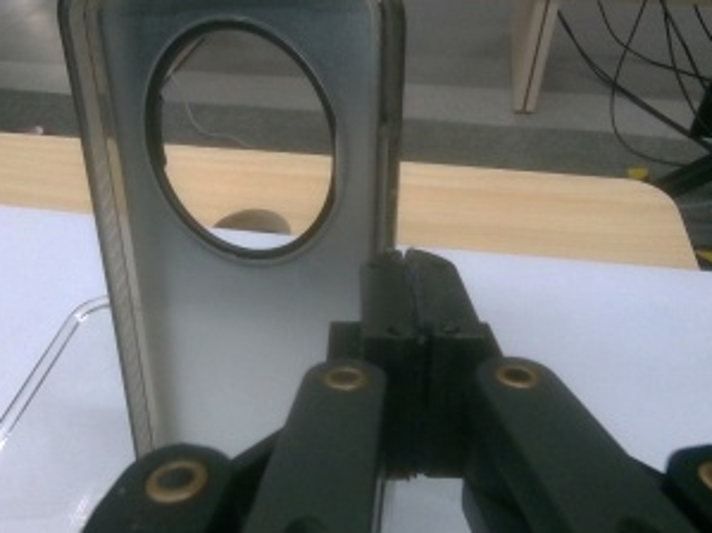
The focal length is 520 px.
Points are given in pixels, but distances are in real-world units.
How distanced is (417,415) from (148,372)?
0.315ft

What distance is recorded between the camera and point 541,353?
21.7cm

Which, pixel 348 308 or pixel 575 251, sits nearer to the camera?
pixel 348 308

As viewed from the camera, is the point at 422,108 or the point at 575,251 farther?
the point at 422,108

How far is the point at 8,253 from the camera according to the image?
0.27m

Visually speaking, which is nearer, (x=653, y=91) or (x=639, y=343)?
(x=639, y=343)

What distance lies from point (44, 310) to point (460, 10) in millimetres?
2127

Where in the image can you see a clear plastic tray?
[5,429]

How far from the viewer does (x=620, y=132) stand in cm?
144.5

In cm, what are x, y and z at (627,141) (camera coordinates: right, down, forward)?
(74.6, -34.4, 141.2)

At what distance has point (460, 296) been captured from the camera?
0.09 metres

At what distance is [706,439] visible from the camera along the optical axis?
0.19 m

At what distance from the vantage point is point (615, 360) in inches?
8.37

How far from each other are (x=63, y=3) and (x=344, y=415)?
0.348 feet

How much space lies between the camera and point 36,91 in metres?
1.71

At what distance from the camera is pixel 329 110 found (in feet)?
0.33

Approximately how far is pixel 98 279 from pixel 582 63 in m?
1.83

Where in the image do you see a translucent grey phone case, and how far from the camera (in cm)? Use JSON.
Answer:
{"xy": [236, 331], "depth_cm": 12.6}

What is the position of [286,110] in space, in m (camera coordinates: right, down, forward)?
(-0.211, -0.476, 1.575)
